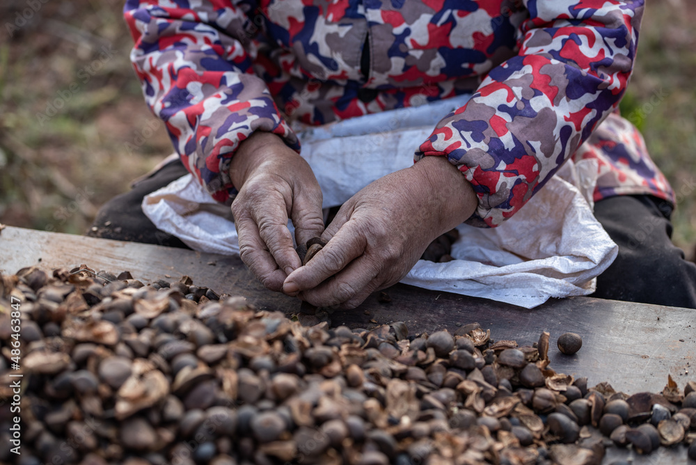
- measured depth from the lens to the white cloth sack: 836 millimetres
